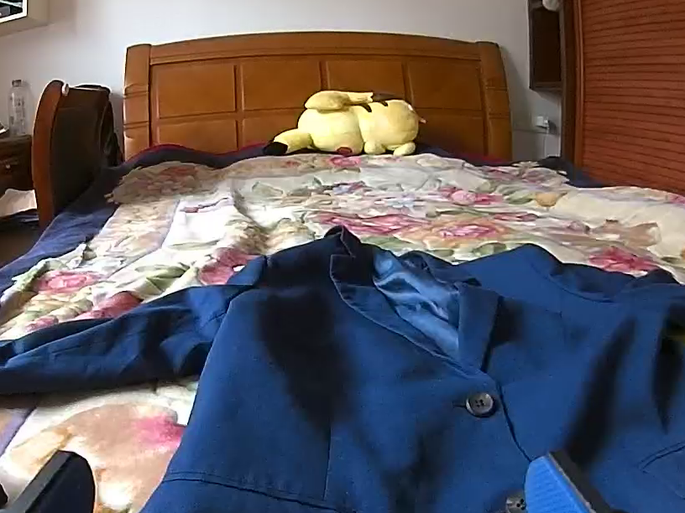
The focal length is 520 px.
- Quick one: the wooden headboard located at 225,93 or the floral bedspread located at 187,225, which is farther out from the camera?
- the wooden headboard
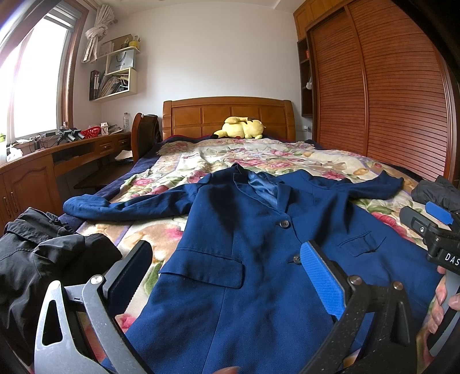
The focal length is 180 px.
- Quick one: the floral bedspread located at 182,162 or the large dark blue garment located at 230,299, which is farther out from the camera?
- the floral bedspread
